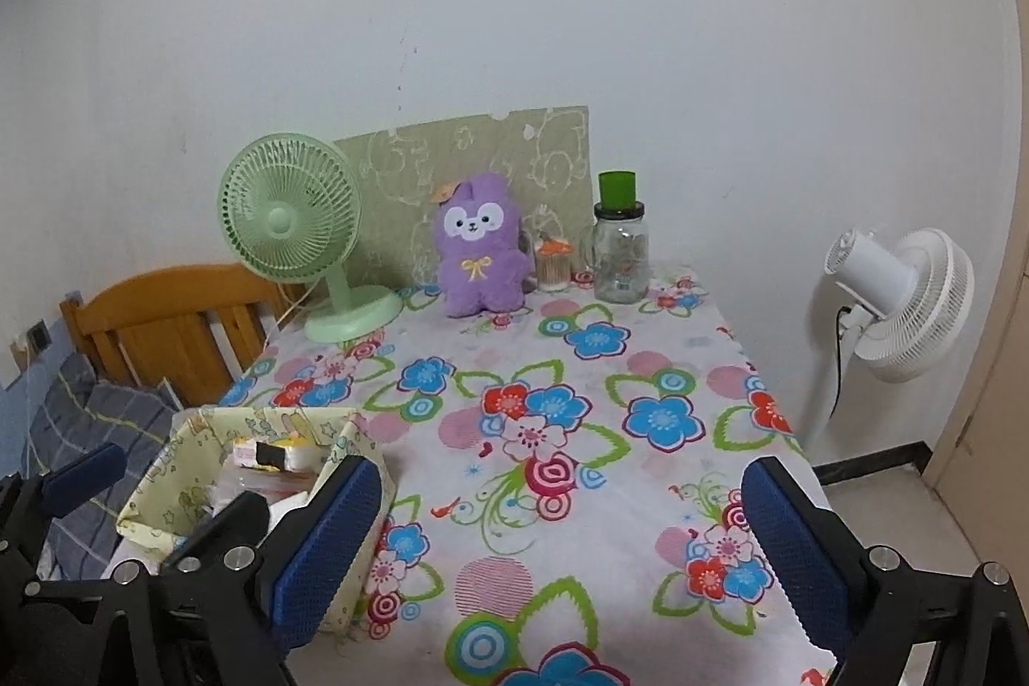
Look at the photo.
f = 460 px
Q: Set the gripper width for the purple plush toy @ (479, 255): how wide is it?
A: 12.3 cm.
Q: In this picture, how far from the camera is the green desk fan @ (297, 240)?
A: 52.1 cm.
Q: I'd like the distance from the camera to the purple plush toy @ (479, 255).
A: 64.6 cm.
